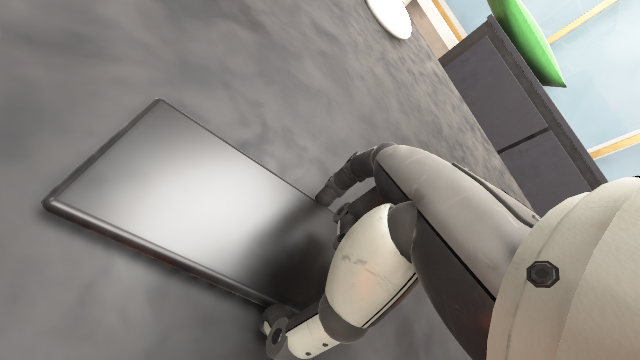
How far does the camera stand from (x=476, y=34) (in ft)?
4.738

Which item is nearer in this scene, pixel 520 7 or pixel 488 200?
pixel 488 200

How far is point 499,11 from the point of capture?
4.745 feet

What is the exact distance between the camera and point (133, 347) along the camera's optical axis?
95 mm

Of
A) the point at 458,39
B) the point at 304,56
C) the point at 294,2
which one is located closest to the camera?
the point at 304,56

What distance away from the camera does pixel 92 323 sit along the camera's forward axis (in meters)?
0.091

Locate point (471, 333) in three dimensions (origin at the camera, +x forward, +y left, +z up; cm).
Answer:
(5.3, -3.0, -3.0)

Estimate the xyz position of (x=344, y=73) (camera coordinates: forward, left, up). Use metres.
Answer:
(0.296, -0.027, 0.116)

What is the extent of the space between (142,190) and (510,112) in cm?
170.2

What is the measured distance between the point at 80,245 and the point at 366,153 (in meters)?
0.118

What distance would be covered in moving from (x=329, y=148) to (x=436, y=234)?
0.161m

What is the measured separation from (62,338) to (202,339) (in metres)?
0.043

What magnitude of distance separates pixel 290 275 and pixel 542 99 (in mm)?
1681

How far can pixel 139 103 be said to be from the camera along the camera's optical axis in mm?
135

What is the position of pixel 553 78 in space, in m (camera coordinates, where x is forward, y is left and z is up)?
(1.542, -1.320, 0.574)

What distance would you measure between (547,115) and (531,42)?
0.441 meters

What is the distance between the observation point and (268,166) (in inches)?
6.69

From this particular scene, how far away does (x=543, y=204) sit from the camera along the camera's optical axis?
1394mm

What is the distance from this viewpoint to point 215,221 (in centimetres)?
12.4

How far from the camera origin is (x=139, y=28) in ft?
0.507

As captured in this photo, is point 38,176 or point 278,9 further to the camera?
point 278,9

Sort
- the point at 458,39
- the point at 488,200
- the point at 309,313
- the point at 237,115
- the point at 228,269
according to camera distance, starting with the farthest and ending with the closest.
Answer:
1. the point at 458,39
2. the point at 237,115
3. the point at 228,269
4. the point at 309,313
5. the point at 488,200
